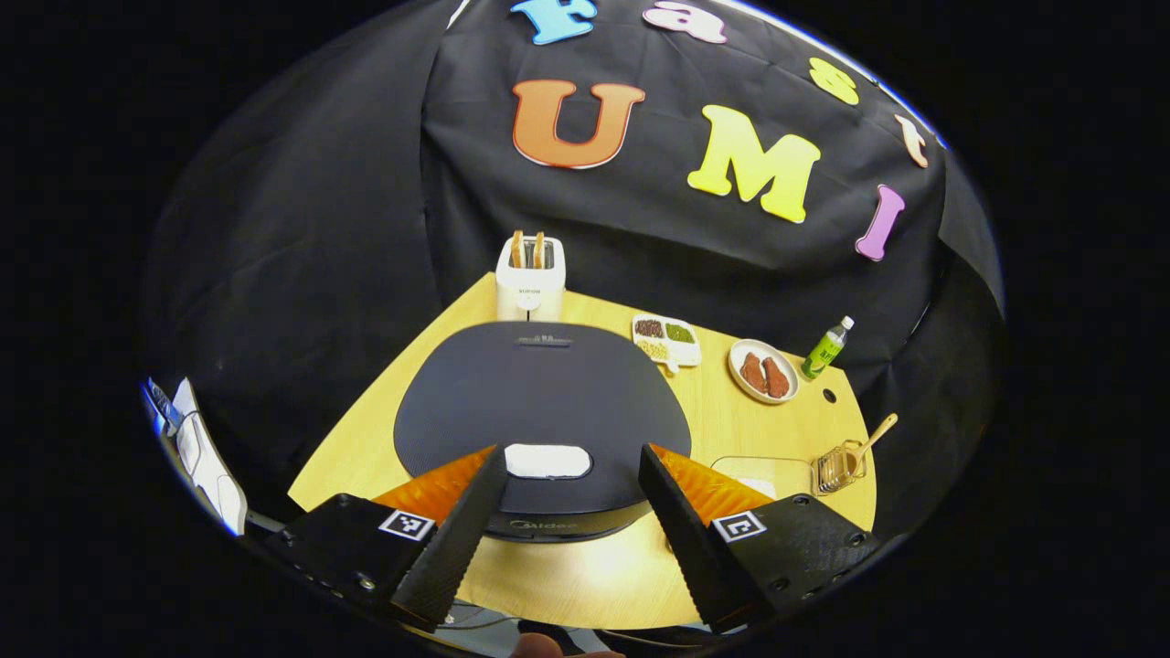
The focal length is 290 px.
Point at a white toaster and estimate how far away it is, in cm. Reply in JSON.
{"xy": [530, 289], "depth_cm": 43.0}
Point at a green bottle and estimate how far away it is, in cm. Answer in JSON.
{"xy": [826, 350], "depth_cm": 47.9}
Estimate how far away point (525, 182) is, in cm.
61.7
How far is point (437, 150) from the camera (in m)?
0.55
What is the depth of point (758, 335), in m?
0.77
